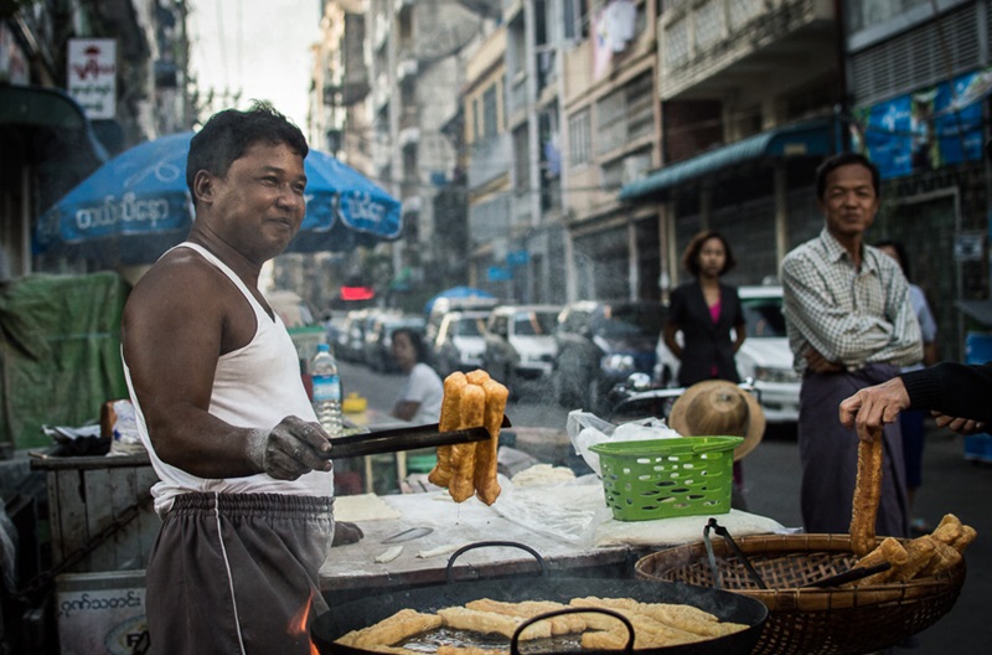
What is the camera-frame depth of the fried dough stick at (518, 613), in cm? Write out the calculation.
Opposite edges: (467, 603), (578, 630)
Actual size across the line of sight ≈ 29.1 cm
Apparent size = √((578 - 467)² + (630 - 603)²) = 114 px
Focal length ≈ 970 px
Distance from the camera = focal length · actual size / apparent size = 970 · 29.1 / 114 = 247.6 cm
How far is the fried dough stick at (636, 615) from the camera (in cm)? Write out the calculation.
Opposite edges: (571, 602), (705, 638)
Actual size across the line of sight ≈ 32.0 cm
Apparent size = √((705 - 571)² + (638 - 602)²) = 139 px
Distance from the camera = focal length · actual size / apparent size = 970 · 32.0 / 139 = 223.3 cm
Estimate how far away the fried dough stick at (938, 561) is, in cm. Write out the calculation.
Opposite edges: (940, 542), (927, 576)
Actual size across the line of sight ≈ 9.5 cm
Apparent size = √((940 - 927)² + (576 - 542)²) = 36 px
Distance from the camera = focal length · actual size / apparent size = 970 · 9.5 / 36 = 256.0 cm
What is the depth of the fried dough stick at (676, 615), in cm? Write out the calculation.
Opposite edges: (589, 598), (727, 634)
Actual size across the line of sight ≈ 34.2 cm
Apparent size = √((727 - 589)² + (634 - 598)²) = 143 px
Distance from the camera = focal length · actual size / apparent size = 970 · 34.2 / 143 = 232.0 cm
